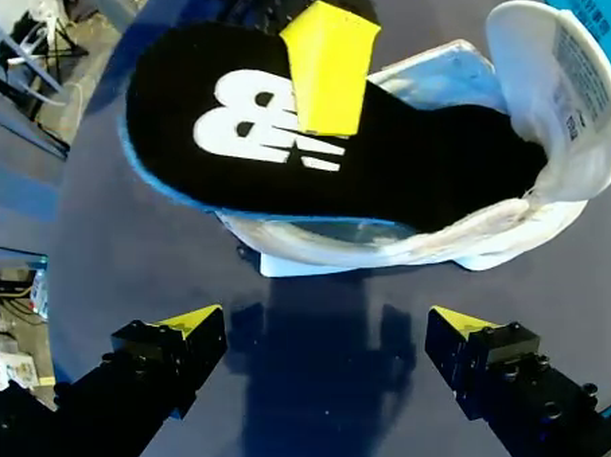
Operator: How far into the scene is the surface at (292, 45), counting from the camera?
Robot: 71 mm
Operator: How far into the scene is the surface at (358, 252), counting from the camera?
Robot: 108 mm
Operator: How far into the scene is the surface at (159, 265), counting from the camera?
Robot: 206 mm
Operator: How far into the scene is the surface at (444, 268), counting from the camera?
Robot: 189 mm
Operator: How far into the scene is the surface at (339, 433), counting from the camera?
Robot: 177 mm
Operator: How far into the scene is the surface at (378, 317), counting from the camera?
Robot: 188 mm
